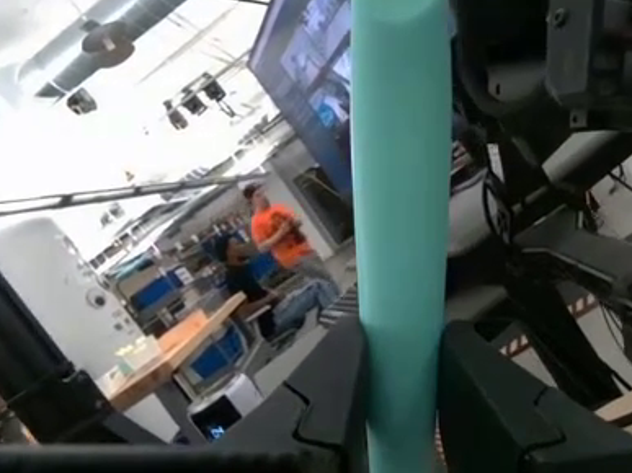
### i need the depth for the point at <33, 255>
3.65 m

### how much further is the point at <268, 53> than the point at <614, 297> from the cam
0.81 m

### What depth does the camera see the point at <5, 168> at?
3.44 m

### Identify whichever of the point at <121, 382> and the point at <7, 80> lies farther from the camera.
the point at <7, 80>

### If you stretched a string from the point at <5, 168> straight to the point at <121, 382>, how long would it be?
2.19 m

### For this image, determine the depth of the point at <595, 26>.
0.16 m

